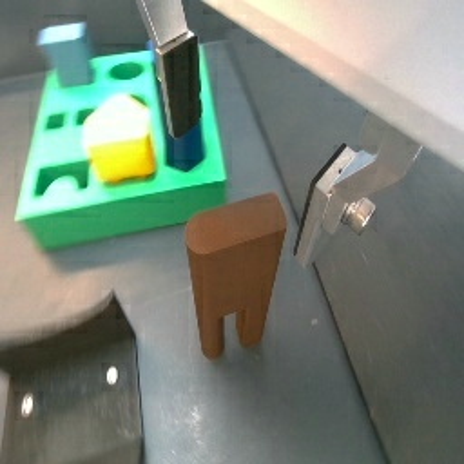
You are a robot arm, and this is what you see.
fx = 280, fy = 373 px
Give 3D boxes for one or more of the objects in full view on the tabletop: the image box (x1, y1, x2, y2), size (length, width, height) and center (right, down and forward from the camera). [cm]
- brown two-pronged block: [185, 194, 286, 359], [6.1, 2.5, 15.1], [0.0, 4.1, 23.4] cm

